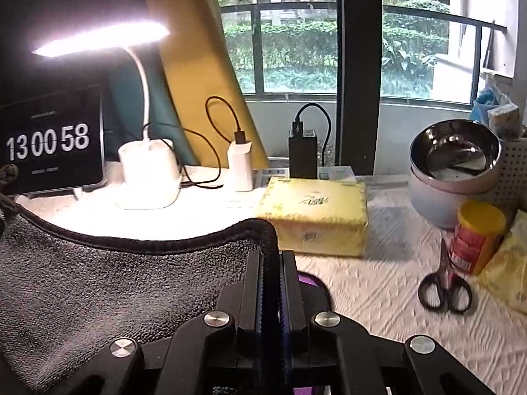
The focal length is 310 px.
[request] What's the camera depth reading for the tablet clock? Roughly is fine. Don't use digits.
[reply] Forty-five centimetres.
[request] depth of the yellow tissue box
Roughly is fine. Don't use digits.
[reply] Thirty-one centimetres.
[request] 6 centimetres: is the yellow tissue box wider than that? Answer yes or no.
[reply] Yes.
